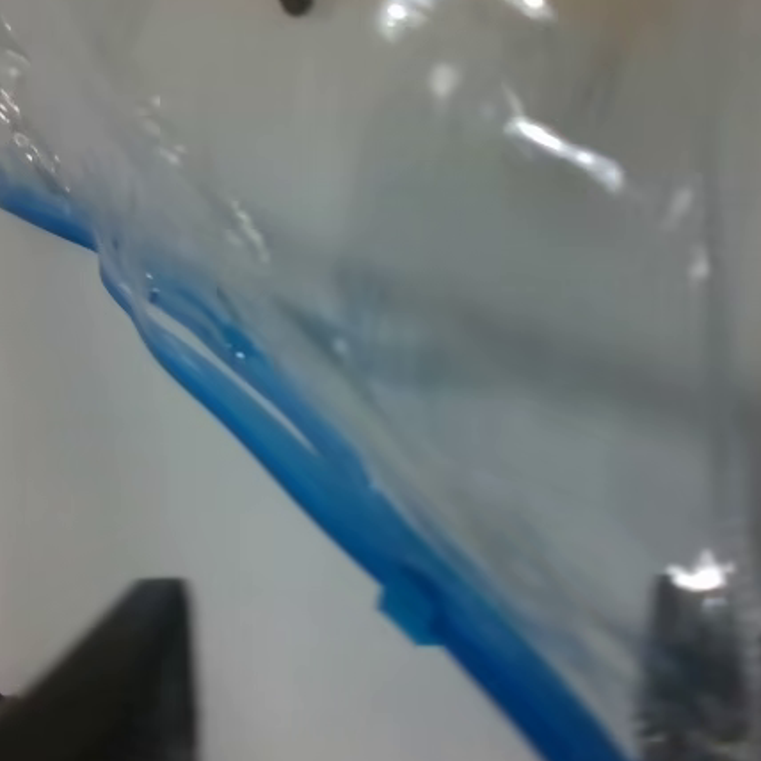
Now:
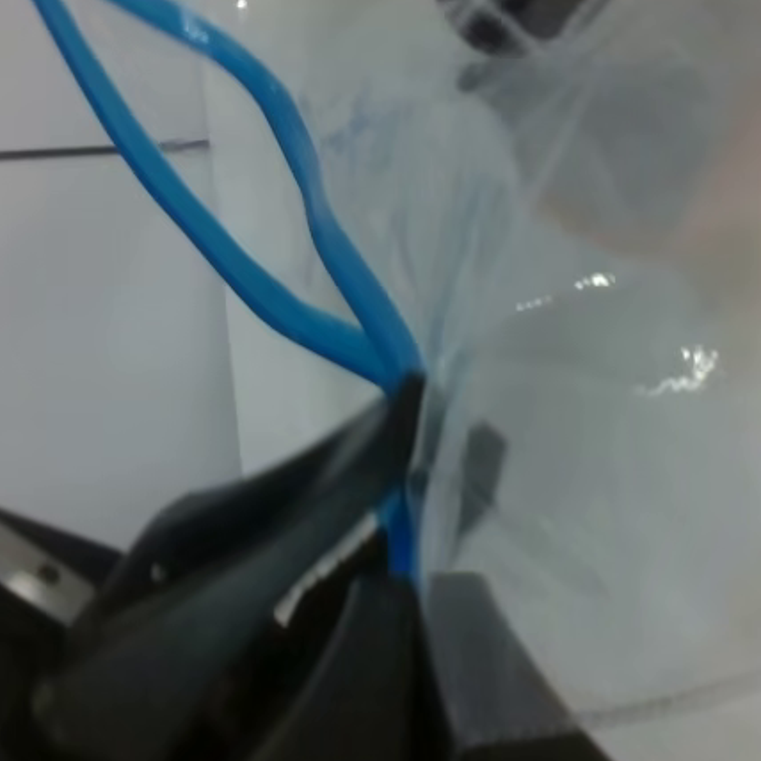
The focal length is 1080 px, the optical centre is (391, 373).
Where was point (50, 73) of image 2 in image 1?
out of view
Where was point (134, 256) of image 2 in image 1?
out of view
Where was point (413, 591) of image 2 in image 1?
on the gripper
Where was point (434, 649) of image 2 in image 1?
on the gripper
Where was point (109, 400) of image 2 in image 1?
out of view
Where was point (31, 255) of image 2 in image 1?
out of view
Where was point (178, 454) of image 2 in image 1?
out of view
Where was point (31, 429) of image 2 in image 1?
out of view
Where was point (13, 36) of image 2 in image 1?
out of view
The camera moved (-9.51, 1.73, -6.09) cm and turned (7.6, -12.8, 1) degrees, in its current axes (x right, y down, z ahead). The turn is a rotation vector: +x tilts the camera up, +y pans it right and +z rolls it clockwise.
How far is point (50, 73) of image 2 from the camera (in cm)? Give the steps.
In image 1: out of view, so can't triangulate
Estimated depth ~ 83.0 cm
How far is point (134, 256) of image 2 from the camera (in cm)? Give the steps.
In image 1: out of view, so can't triangulate
Estimated depth ~ 88.9 cm
